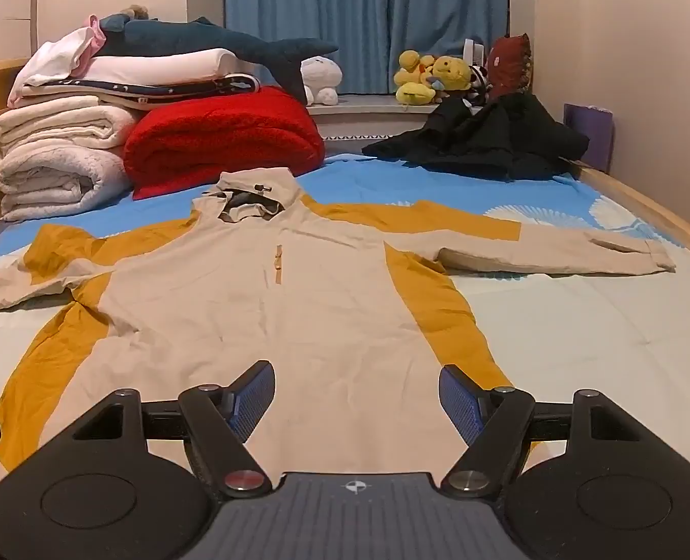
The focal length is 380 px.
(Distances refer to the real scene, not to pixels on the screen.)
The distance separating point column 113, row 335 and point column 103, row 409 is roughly 45.8 cm.
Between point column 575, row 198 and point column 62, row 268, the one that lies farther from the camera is point column 575, row 198.
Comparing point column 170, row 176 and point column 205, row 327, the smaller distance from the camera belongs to point column 205, row 327.
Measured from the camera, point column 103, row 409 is 7.6 cm away.
